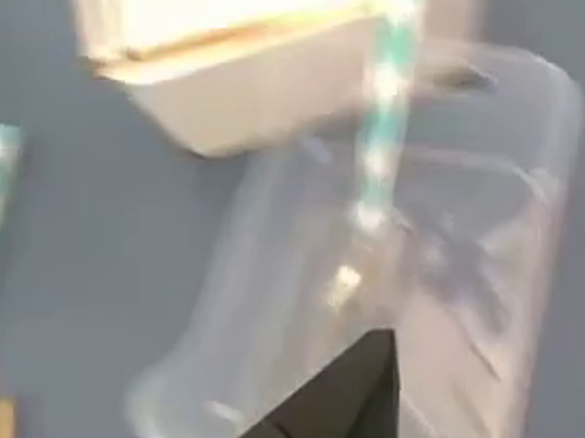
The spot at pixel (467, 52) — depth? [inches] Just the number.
12.0
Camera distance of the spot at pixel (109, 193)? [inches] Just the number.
16.5
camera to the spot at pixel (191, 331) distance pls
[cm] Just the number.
36.6
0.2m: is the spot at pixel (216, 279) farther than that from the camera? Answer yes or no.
yes
